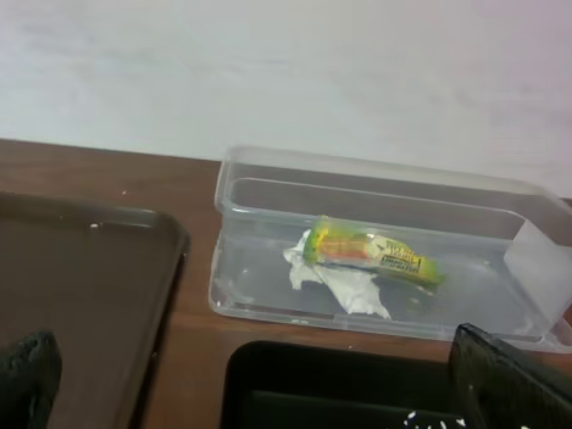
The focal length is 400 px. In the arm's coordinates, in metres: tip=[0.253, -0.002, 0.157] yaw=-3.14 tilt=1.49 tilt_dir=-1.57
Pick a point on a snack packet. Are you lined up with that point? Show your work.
Snack packet: pixel (372, 248)
Spot straight below the gripper: below the image
Offset right in the image ≈ 0.119 m
Offset up in the image ≈ 0.231 m
Image right, in the arm's axes = (cos(yaw), sin(yaw)) = (cos(-3.14), sin(-3.14)) = (-1.000, -0.002)
Image up, in the arm's axes = (-sin(yaw), cos(yaw)) = (0.002, -1.000)
Move = offset right × image right + offset up × image up = 0.119 × (-1.000, -0.002) + 0.231 × (0.002, -1.000) = (-0.119, -0.231) m
Goal = tip + move = (0.253, -0.002) + (-0.119, -0.231) = (0.134, -0.233) m
Length of the move = √((-0.119)² + (-0.231)²) = 0.260 m
Lined up (within 0.02 m)? 0.260 ≥ 0.02, so no
